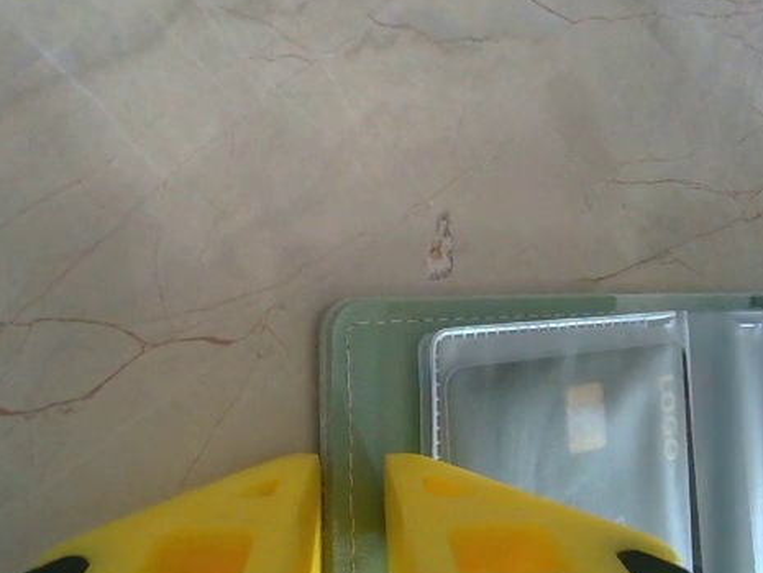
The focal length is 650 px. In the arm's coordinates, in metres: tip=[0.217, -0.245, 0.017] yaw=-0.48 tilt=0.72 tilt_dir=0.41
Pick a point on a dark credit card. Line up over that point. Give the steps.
Dark credit card: at (568, 416)
Spot straight below the gripper: (345, 486)
Error right in the picture ≈ 0.039 m
Error up in the picture ≈ 0.007 m
Picture right, in the arm's axes = (cos(yaw), sin(yaw)) = (cos(-0.48), sin(-0.48)) = (0.887, -0.462)
Picture up, in the arm's axes = (-sin(yaw), cos(yaw)) = (0.462, 0.887)
Move = error right · picture right + error up · picture up = 0.039 · (0.887, -0.462) + 0.007 · (0.462, 0.887) = (0.038, -0.012) m
New position = tip + move = (0.217, -0.245) + (0.038, -0.012) = (0.255, -0.257) m
Distance to move = √(0.038² + (-0.012)²) = 0.040 m
Lined up before moving (within 0.02 m)? 0.040 ≥ 0.02, so no
